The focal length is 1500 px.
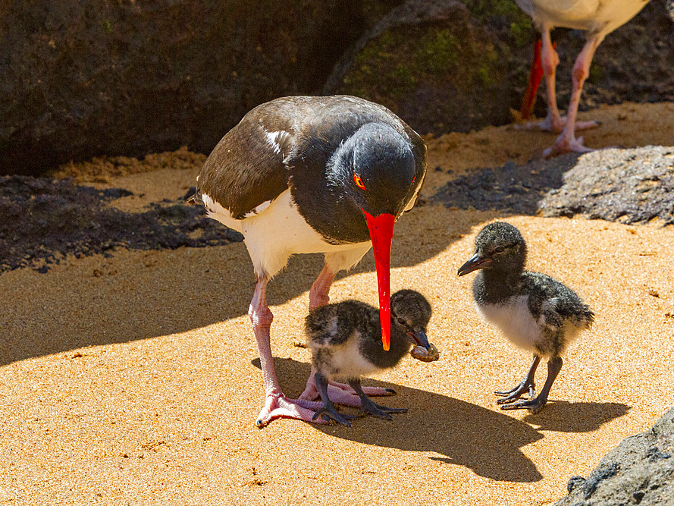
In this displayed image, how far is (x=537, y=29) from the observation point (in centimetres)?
1805

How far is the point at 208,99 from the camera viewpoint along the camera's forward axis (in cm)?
1777

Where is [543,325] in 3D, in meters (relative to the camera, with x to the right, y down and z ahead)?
(1.15, 0.40, 8.35)

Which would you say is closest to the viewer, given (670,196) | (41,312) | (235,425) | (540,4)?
(235,425)

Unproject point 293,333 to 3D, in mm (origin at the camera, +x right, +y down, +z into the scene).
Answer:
(-315, 575, 10748)

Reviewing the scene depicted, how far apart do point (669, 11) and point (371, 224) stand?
50.3ft

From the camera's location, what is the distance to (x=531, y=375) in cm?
888

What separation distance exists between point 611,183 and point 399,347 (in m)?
6.38

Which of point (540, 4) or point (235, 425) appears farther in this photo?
point (540, 4)

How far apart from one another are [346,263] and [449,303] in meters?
1.79

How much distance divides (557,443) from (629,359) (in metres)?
1.73

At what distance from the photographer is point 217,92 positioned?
17849mm

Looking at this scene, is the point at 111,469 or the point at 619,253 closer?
the point at 111,469

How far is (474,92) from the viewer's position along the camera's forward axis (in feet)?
63.2

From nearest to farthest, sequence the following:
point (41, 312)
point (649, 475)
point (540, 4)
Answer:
point (649, 475) → point (41, 312) → point (540, 4)

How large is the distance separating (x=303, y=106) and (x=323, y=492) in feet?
9.12

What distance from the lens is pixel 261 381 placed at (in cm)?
951

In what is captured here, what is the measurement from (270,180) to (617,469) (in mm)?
3208

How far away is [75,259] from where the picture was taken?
511 inches

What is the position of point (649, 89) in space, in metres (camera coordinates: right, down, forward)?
(4.41, -2.30, 21.24)

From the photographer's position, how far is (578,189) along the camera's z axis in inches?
569

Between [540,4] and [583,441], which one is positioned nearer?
[583,441]

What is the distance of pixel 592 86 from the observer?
21.5 m
